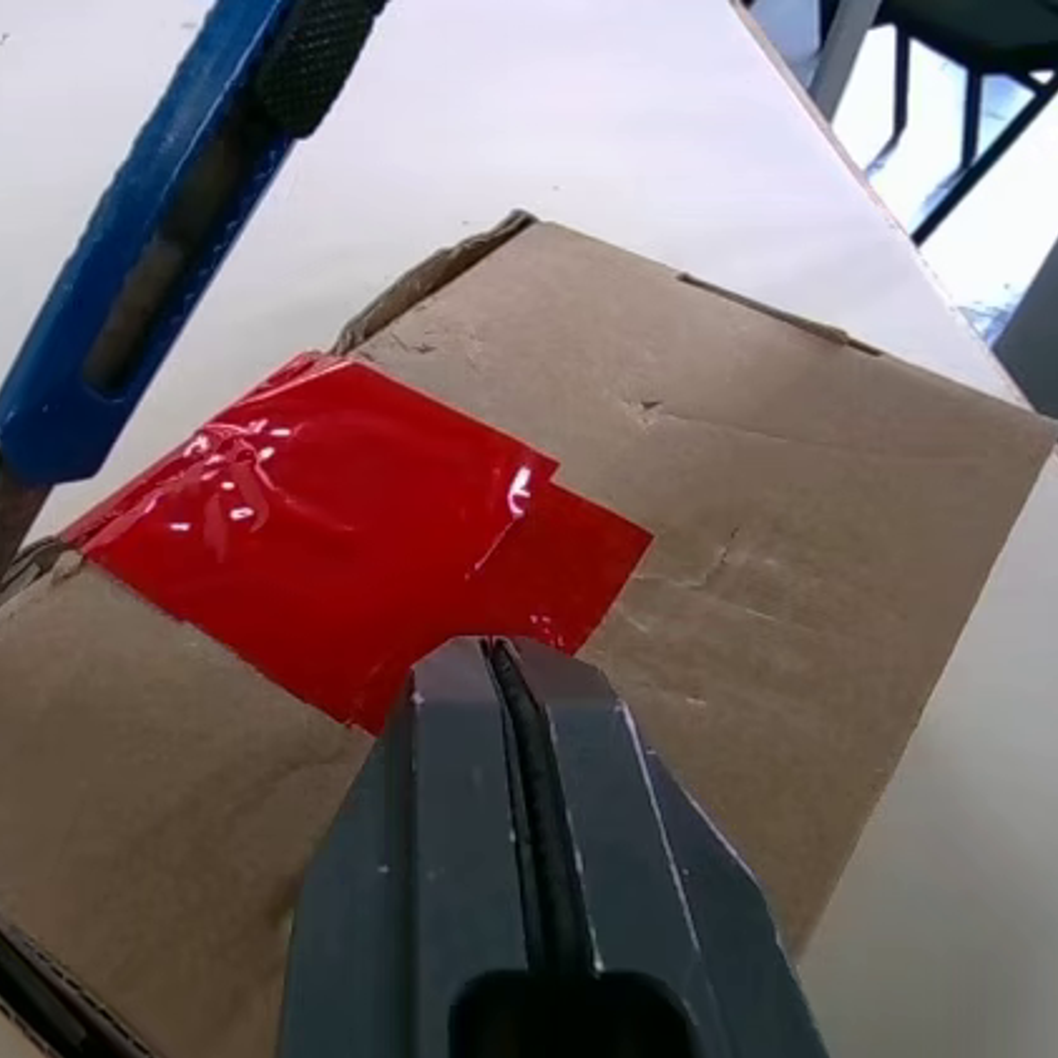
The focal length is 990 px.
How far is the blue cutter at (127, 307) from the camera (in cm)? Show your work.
Real span ≈ 1.2 cm
Opposite edges: (64, 270), (176, 337)
Span in the image = √((176 − 64)² + (337 − 270)²) = 131 px
Distance from the camera = focal length × real span / span in the image = 990 × 1.2 / 131 = 9.1 cm
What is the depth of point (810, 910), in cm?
9.2
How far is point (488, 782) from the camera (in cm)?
6.7
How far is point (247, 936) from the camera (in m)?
0.087
